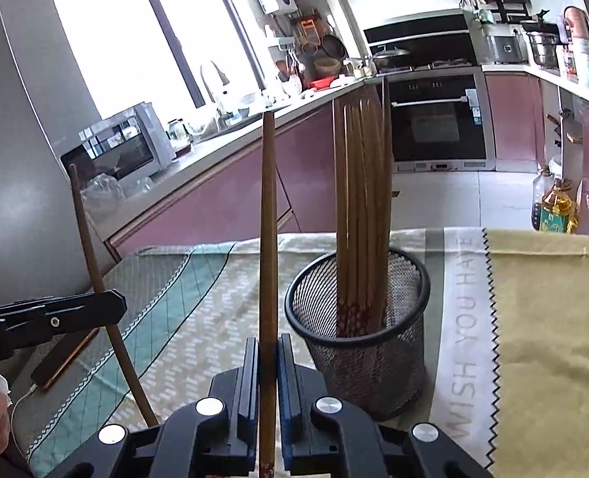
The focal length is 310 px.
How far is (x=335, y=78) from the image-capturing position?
2.285m

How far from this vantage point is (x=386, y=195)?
0.196 metres

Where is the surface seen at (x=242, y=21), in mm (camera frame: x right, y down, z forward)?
(-348, -1714, 1995)

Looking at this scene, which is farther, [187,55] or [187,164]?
[187,55]

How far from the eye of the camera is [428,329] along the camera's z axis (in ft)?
0.807

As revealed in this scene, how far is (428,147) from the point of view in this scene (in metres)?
2.161

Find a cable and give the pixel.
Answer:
(20, 399)

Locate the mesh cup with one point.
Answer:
[395, 350]

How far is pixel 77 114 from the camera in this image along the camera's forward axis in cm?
102.8

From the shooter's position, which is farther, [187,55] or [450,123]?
[450,123]

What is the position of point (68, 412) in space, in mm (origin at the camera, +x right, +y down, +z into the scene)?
(-273, 206, 262)

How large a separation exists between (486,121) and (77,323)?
239.4 cm

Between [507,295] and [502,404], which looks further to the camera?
[507,295]

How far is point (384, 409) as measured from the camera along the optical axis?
0.185 meters

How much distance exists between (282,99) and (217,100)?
725 millimetres

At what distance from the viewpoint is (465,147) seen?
1.997 metres

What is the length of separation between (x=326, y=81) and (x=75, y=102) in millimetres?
1784

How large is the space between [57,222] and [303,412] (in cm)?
62.5

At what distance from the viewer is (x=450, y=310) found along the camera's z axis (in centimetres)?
25.4
